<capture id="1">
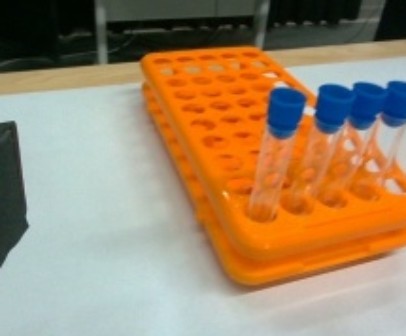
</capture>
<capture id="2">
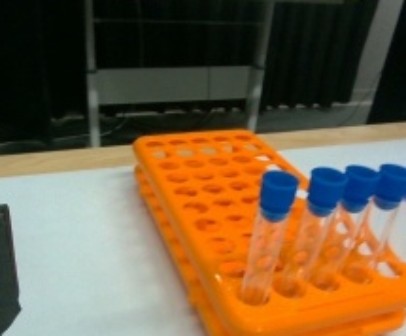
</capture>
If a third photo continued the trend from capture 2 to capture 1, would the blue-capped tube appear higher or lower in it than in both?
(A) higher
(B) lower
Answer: (A) higher
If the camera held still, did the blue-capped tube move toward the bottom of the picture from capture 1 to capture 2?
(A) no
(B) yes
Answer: (B) yes
